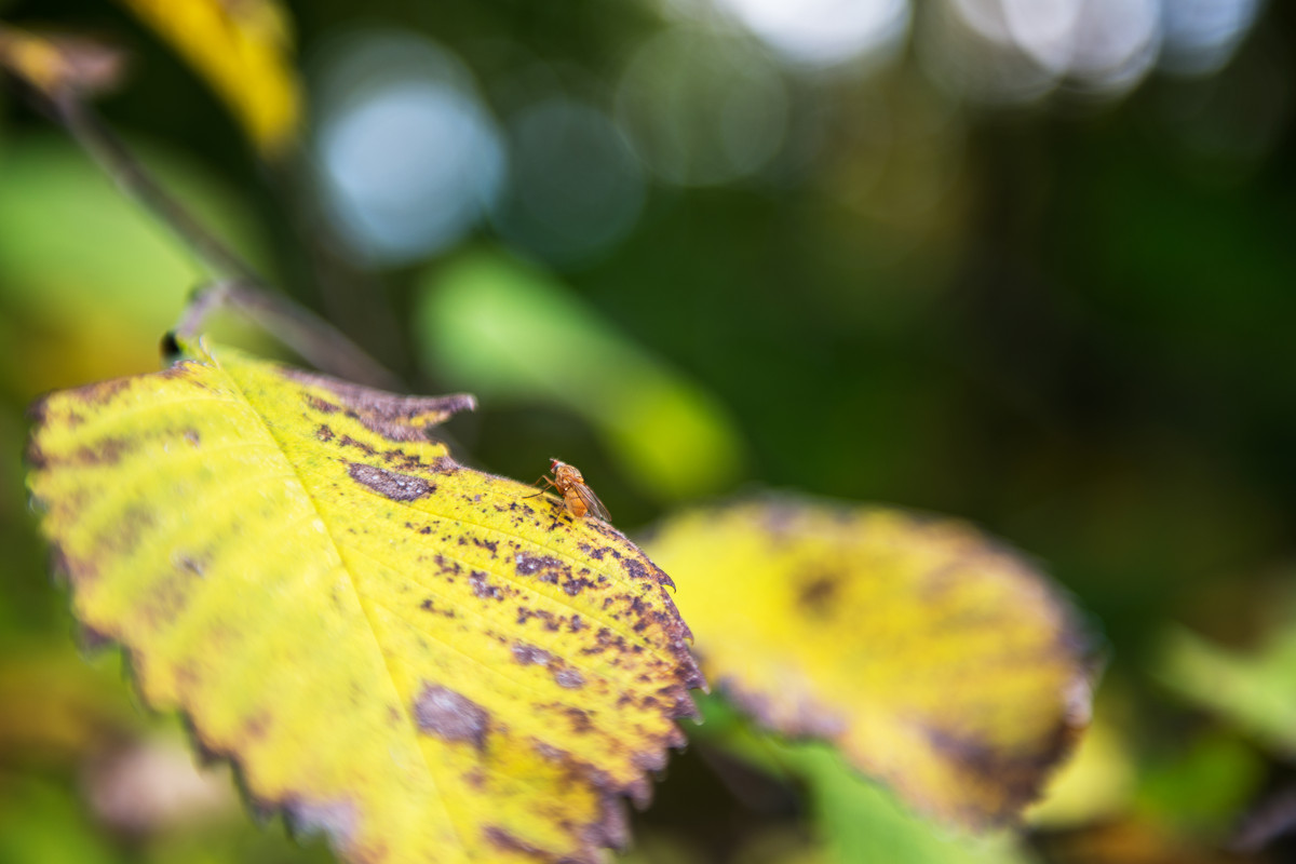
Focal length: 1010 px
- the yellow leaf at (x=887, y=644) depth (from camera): 8.4 cm
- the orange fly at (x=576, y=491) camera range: 6.7 cm
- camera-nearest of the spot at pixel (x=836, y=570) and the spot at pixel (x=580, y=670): The spot at pixel (x=580, y=670)
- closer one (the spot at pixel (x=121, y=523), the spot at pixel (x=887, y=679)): The spot at pixel (x=121, y=523)
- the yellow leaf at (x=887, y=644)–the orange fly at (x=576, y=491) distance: 3.3 cm
